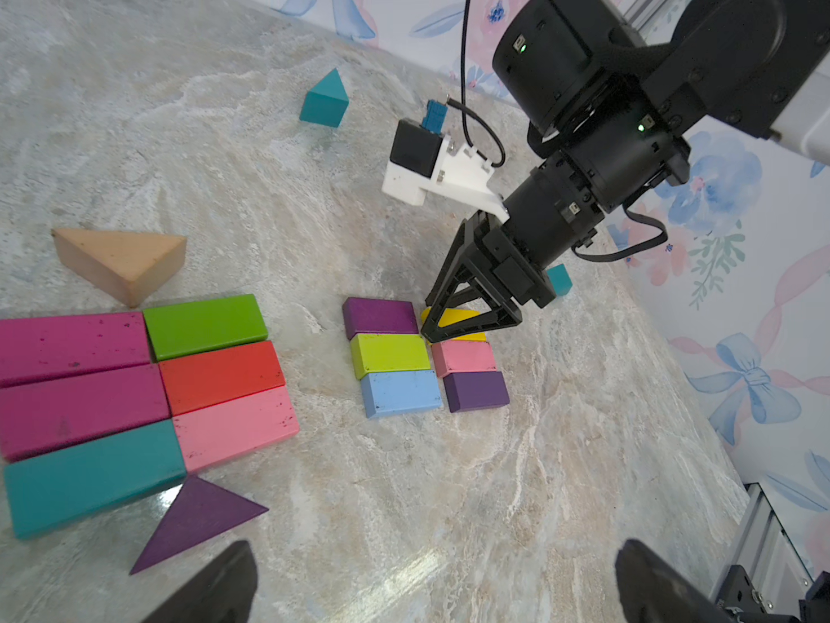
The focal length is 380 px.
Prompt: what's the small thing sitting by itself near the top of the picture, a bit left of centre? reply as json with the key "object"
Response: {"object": "teal triangular block"}

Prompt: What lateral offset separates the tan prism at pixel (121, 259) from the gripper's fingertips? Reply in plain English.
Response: 0.167m left, approximately.

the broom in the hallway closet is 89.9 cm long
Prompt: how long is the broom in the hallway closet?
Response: 89.9 cm

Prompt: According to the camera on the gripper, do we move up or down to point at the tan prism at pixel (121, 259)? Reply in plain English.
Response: It's up.

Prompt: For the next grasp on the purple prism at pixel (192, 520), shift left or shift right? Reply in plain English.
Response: Going by the photo, left.

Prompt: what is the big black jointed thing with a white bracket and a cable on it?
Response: it's a robot arm with a gripper on the end.

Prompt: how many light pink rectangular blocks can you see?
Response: there are two light pink rectangular blocks.

